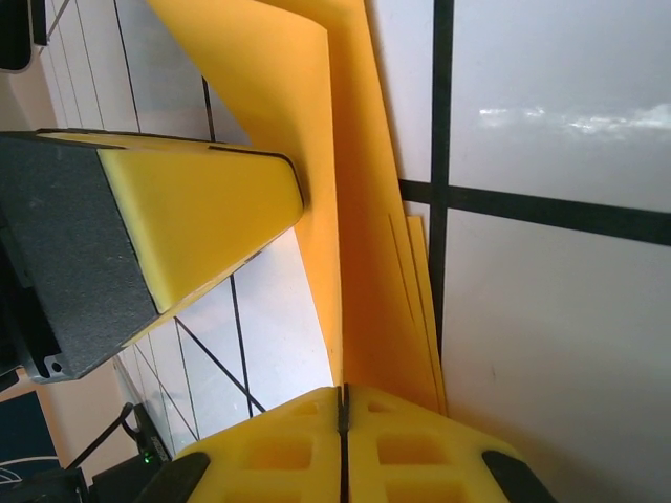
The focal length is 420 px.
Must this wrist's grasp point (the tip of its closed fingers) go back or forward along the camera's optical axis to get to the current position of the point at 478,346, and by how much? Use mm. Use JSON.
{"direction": "back", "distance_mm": 18}

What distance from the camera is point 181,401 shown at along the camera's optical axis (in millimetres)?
308

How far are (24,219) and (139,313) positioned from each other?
0.088 feet

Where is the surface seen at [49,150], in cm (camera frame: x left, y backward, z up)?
(4.4, -6.3, 1.6)

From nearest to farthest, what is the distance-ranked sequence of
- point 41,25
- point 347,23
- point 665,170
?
1. point 665,170
2. point 347,23
3. point 41,25

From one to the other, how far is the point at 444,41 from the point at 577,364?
5.4 cm

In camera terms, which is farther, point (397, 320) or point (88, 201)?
point (397, 320)

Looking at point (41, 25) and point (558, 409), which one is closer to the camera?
point (558, 409)

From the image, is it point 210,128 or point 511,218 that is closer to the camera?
point 511,218

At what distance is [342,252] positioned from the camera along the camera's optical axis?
0.094 m

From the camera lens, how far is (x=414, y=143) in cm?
7.5

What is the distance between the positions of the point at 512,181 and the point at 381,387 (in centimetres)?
5.5

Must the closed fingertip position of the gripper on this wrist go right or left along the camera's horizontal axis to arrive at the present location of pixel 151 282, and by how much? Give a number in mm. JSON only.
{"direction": "left", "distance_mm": 32}

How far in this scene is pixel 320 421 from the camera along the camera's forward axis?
0.240 feet

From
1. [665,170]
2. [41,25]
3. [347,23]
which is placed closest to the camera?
[665,170]

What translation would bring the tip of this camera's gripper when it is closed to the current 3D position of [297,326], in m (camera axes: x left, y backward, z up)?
(0.014, -0.037, 0.012)

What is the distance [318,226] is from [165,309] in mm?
40

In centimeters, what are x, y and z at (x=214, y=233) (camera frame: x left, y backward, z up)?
(2.3, -7.7, 0.4)

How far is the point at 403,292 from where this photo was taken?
0.084 meters

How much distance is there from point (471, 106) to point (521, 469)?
0.054 metres

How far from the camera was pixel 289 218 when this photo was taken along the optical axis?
0.313 ft

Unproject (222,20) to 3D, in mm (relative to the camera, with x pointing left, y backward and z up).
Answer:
(26, -95, 55)

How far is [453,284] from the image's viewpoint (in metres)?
0.076

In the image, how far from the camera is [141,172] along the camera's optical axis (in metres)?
0.064

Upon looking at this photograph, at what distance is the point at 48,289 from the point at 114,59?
198mm

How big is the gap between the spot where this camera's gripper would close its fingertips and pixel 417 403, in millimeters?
17

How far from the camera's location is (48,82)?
0.496 m
